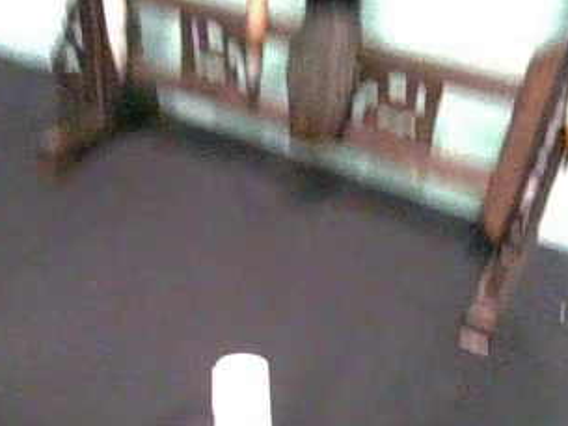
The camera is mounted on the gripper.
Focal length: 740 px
In this image, the depth of the point at column 382, row 322 is roughly 0.345 m.
The camera sees the point at column 23, row 119 at a depth of 0.476 m.
Of the point at column 209, row 147 and the point at column 360, row 146, the camera is farther from the point at column 209, row 147.
Looking through the camera, the point at column 501, row 296 is about 0.335 m away.
The vector from the point at column 360, row 146 to the point at column 449, row 386 has a length of 0.122 m.
The point at column 449, row 386 lies at roughly 0.317 m from the camera.
